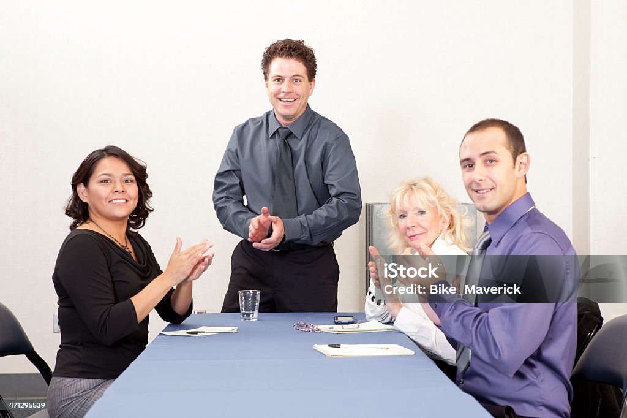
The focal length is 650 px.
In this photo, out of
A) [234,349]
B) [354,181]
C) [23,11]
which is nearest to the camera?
[234,349]

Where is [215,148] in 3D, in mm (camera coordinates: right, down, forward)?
(-606, -376, 4035)

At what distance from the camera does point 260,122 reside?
315 centimetres

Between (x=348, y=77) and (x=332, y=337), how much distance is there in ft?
8.02

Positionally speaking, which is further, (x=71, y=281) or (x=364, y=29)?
(x=364, y=29)

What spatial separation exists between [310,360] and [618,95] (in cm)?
328

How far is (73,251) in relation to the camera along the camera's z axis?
1968mm

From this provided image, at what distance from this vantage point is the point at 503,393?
158 cm

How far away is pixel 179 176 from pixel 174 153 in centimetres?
14

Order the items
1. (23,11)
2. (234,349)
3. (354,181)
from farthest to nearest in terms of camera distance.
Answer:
(23,11)
(354,181)
(234,349)

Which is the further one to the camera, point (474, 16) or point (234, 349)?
point (474, 16)

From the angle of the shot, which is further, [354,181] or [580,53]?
[580,53]

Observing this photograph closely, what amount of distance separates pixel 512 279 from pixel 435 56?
2775 millimetres

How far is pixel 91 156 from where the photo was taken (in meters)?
2.23

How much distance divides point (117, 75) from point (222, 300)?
152cm

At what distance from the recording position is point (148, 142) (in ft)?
13.2

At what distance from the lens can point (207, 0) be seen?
401 cm

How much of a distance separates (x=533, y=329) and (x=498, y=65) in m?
2.94

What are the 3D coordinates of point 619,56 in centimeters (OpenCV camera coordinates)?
(189, -94, 402)

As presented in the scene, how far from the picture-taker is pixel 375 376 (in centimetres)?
137

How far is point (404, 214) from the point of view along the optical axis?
2447 millimetres

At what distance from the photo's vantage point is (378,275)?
6.48 ft

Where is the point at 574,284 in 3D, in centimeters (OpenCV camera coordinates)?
(62, 18, 155)
